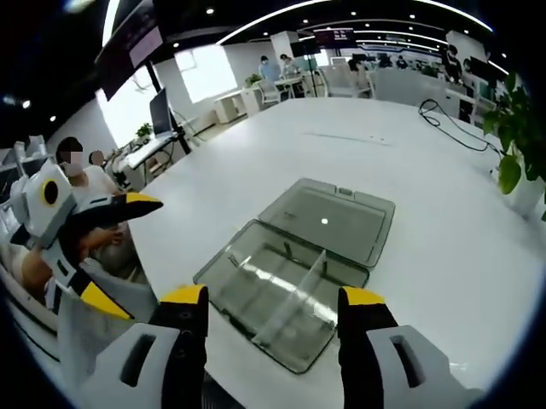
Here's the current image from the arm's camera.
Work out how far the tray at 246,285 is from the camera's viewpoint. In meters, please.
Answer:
about 0.218 meters
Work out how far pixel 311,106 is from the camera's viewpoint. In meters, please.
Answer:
about 0.804 meters
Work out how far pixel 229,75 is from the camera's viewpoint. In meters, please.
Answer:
about 4.145 meters
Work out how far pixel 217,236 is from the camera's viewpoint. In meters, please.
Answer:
about 0.300 meters
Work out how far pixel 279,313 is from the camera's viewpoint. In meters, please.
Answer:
about 0.146 meters
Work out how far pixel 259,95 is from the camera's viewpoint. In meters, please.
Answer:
about 3.174 meters
